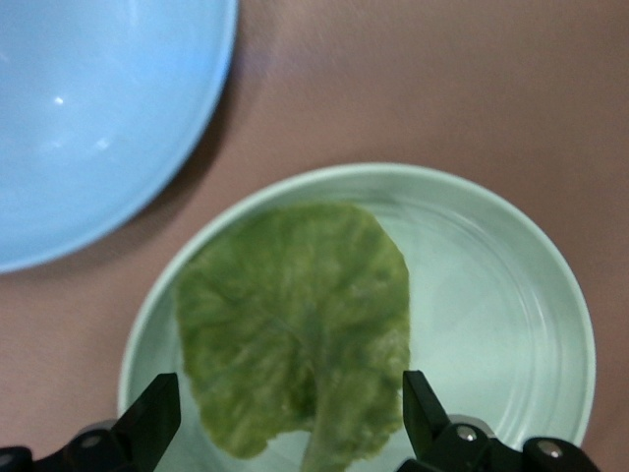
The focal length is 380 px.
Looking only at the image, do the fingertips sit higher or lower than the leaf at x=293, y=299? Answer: Lower.
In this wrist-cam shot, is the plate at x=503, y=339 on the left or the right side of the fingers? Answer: right
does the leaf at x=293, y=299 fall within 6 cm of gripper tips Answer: Yes.
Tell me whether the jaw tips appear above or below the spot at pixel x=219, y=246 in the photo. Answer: Below.
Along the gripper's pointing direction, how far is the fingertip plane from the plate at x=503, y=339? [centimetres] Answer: 1.2
